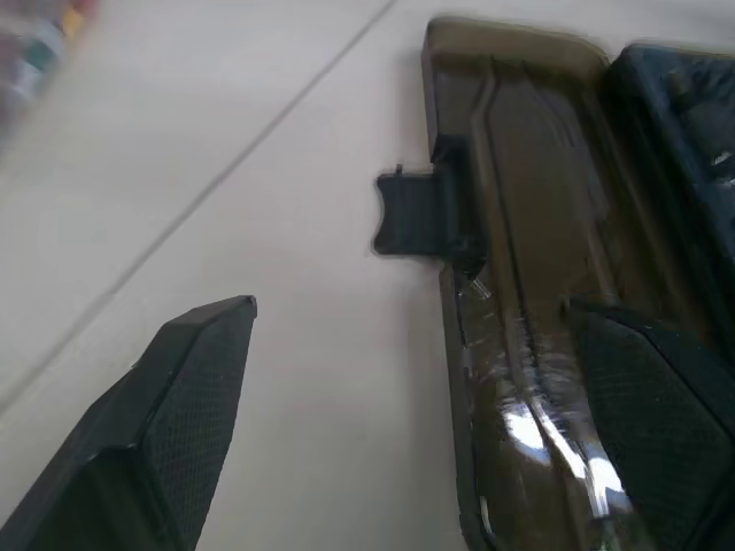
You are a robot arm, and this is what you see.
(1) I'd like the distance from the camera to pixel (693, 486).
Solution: 2.4 inches
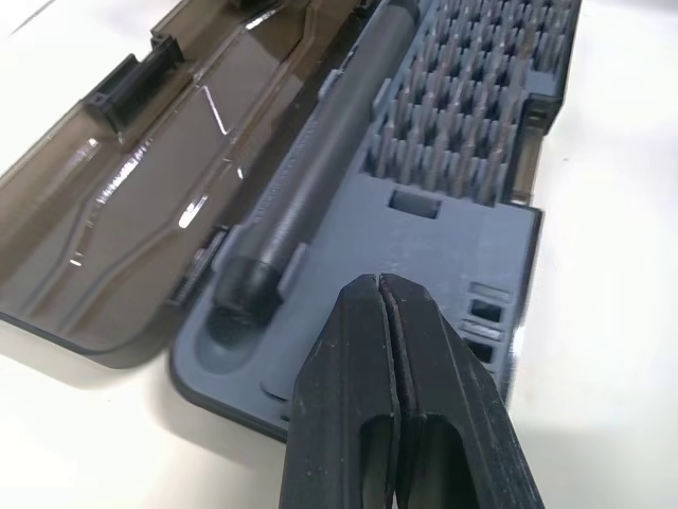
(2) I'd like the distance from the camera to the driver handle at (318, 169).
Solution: 4.5 inches
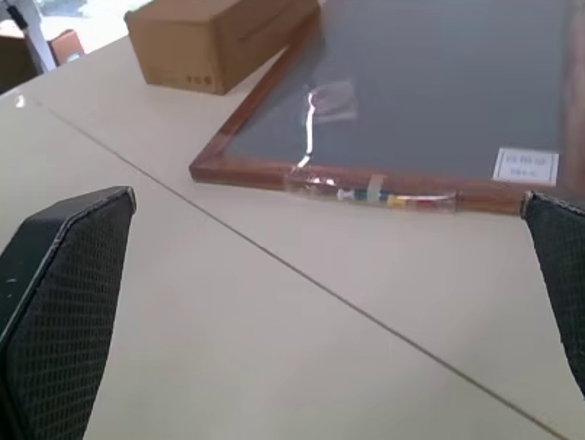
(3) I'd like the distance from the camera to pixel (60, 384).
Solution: 2.7 inches
